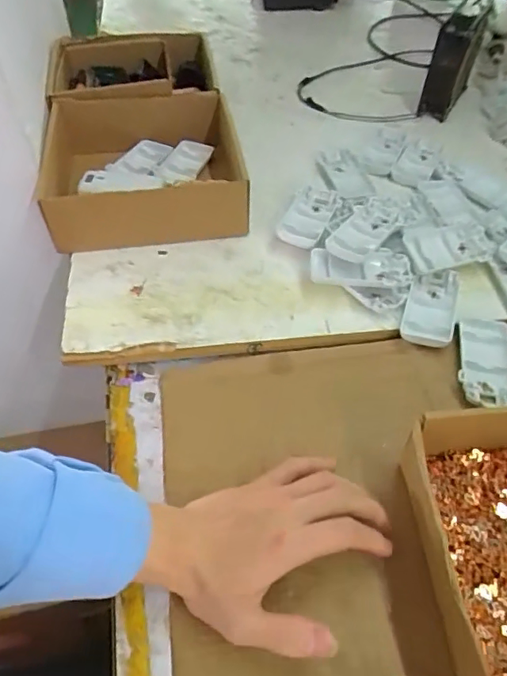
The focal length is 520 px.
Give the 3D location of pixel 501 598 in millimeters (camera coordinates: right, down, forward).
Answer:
(162, 170, 340)

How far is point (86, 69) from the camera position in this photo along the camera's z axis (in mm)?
709

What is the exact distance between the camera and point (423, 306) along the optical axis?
19.78 inches

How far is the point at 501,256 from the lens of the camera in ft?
1.731

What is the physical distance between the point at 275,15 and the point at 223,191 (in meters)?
0.586

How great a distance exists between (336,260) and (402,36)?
581 millimetres

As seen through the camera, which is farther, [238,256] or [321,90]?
[321,90]

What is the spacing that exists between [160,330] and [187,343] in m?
0.030

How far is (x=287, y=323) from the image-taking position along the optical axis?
19.50 inches

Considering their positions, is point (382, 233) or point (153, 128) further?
point (153, 128)

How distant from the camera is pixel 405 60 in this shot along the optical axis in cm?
81.6

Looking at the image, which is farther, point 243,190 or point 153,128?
point 153,128

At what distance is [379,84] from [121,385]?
0.608m

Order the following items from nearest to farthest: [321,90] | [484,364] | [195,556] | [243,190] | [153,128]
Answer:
[195,556] → [484,364] → [243,190] → [153,128] → [321,90]

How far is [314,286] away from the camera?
1.675 ft

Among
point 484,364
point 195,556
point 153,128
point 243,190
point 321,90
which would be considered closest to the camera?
point 195,556

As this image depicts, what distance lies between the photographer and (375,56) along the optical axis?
0.832 m

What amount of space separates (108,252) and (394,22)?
75.8 cm

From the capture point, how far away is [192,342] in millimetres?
472

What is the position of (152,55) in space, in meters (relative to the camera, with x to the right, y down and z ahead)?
(-0.132, -0.368, 0.677)

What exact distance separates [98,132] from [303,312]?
352 mm

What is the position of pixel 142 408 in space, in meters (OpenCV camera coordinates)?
(-0.098, 0.063, 0.459)

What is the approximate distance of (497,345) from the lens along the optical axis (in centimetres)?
47.0
